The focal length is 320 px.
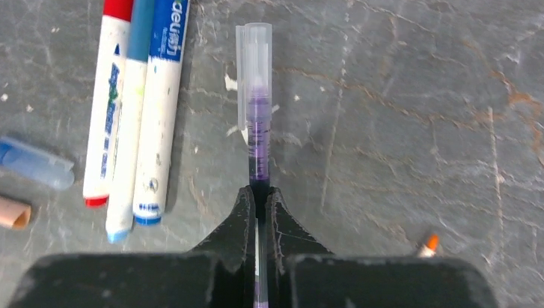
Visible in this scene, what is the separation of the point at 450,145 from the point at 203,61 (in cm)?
12.5

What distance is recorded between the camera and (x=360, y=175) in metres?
0.162

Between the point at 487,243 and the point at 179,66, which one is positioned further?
the point at 487,243

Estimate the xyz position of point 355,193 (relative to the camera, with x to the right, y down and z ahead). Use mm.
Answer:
(42, 20, 164)

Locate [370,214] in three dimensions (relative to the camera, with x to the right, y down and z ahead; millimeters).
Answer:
(50, 31, 166)

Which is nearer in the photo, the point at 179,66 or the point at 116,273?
the point at 116,273

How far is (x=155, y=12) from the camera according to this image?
0.452ft

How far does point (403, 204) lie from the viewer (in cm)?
16.4

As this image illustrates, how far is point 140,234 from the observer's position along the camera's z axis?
0.174 m

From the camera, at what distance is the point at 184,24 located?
0.463 ft

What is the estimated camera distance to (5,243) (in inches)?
7.03

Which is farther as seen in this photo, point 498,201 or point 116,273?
point 498,201

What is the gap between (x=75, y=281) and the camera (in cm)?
3.2

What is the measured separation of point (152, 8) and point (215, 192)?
0.296 ft

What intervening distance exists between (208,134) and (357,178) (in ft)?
0.254

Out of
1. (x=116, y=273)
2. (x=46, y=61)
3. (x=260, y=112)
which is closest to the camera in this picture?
(x=116, y=273)

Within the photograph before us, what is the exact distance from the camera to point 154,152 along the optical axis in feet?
0.489

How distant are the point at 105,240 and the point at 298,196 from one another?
0.109 metres

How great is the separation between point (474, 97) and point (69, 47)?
19.5 centimetres

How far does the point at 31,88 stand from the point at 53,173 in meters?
0.044

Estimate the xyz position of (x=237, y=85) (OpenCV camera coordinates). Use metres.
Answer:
(-0.016, -0.033, 0.155)

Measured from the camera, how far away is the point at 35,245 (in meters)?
0.178

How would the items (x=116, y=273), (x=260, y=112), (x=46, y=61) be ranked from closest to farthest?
(x=116, y=273)
(x=260, y=112)
(x=46, y=61)
